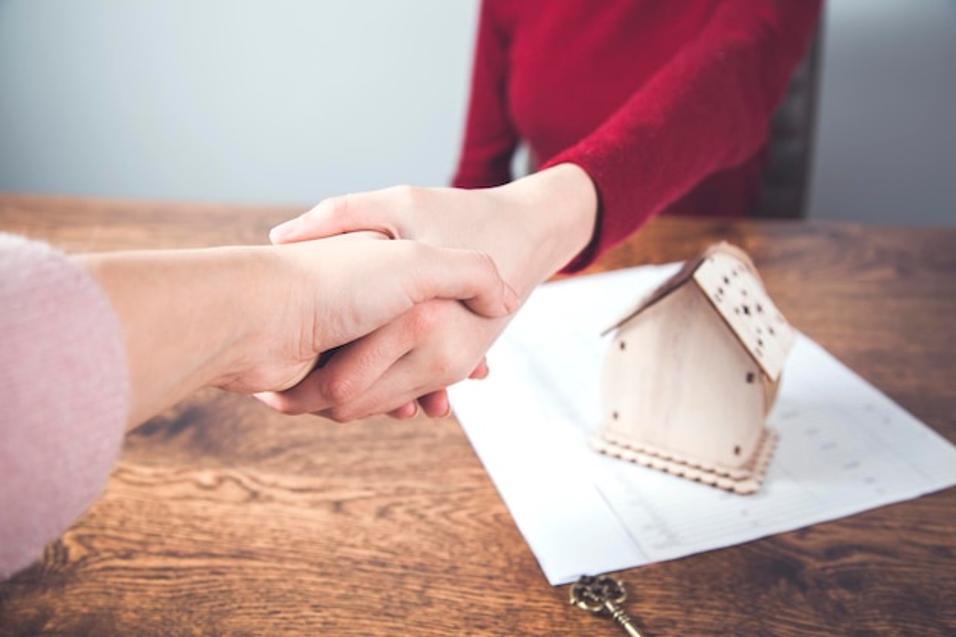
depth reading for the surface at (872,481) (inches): 26.0
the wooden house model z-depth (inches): 26.2
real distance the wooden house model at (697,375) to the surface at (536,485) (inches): 3.6
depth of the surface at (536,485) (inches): 25.9
